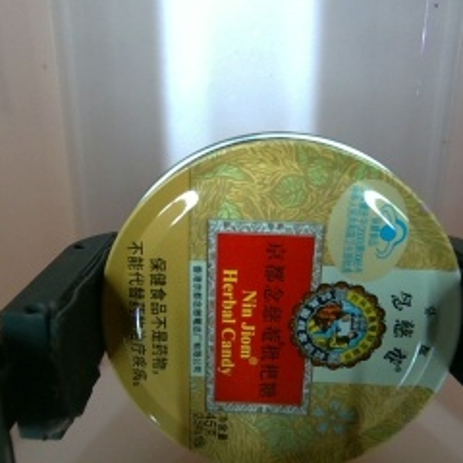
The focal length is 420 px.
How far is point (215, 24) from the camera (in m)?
0.146
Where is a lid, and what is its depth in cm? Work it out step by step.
Position in the image: (282, 286)
Edges: (105, 297), (458, 297)
Span in pixels = 458 - 105 = 353 px
Real span ≈ 6.2 cm
Depth = focal length · real span / span in pixels = 420 · 6.2 / 353 = 7.4 cm
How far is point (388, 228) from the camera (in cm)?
6.9
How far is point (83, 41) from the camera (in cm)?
14.8
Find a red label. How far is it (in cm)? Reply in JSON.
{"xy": [263, 261], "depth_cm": 7.0}
